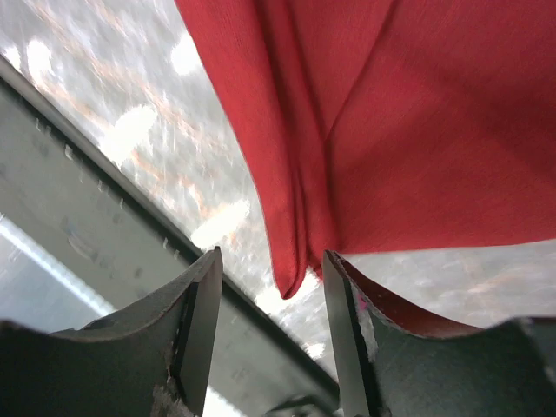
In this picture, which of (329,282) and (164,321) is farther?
(329,282)

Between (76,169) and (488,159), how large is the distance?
0.255 m

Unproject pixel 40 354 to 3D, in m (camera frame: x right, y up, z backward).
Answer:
(-0.028, -0.017, -0.039)

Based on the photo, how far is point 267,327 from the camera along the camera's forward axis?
0.274 meters

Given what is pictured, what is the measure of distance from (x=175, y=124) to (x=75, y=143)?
83 millimetres

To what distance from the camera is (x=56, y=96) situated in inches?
8.30

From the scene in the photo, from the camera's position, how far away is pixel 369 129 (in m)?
0.164

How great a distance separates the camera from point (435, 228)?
0.588ft

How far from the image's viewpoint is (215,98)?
0.601 ft

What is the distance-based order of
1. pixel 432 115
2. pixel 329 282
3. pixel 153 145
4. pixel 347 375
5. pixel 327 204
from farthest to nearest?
pixel 153 145, pixel 327 204, pixel 432 115, pixel 329 282, pixel 347 375

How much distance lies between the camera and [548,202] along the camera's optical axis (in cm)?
15.6

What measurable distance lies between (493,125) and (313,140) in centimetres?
8.1

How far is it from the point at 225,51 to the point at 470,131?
0.383ft

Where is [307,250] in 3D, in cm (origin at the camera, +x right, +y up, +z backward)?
(1.8, -2.3, -19.0)

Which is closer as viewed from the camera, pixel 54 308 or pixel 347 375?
pixel 347 375

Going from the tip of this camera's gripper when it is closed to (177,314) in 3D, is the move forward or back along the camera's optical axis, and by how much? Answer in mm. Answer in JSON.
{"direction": "back", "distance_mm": 66}

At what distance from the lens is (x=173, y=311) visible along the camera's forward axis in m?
0.082

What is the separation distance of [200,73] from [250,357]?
23.6cm

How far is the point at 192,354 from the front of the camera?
9.5 cm

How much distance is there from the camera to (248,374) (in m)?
0.312

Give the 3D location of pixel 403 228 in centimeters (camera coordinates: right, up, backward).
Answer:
(6.8, -1.0, -18.1)

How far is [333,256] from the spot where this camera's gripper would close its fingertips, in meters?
0.029

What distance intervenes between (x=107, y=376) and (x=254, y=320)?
0.229 metres

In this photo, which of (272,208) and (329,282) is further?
(272,208)

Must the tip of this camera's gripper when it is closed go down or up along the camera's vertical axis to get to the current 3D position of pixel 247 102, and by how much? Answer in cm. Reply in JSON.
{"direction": "up", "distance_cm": 7.0}

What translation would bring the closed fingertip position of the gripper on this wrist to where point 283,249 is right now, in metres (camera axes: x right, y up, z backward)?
(0.006, -0.001, -0.038)

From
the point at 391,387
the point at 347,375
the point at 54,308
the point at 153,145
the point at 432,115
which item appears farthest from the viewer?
the point at 54,308
